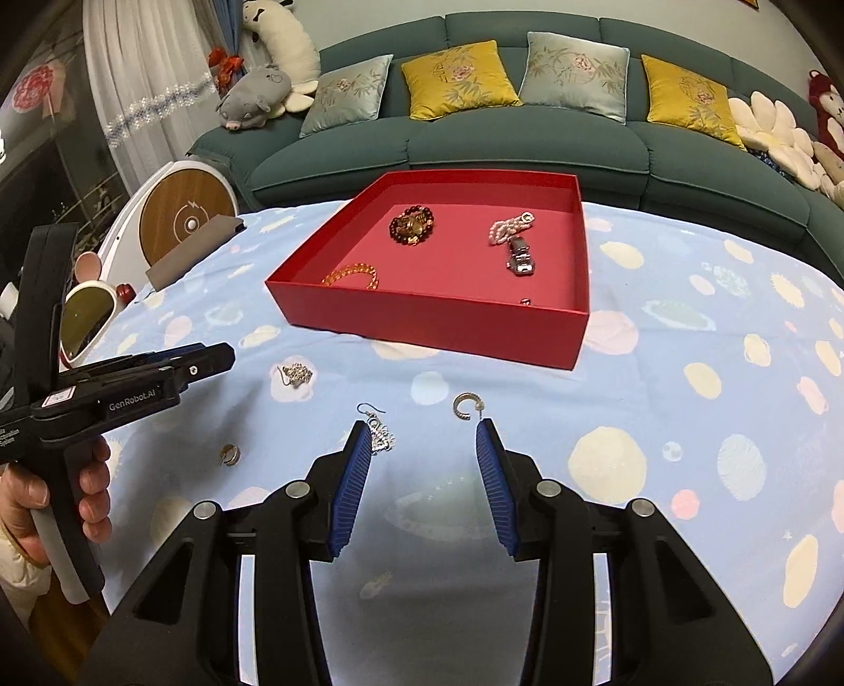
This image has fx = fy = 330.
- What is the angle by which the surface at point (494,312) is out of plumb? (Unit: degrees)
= 2
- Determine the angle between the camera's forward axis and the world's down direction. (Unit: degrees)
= 43
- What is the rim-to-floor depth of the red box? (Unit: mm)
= 48
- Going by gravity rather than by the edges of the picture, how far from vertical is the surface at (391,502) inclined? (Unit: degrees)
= 90
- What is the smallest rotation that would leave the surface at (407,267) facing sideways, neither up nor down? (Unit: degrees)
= 89
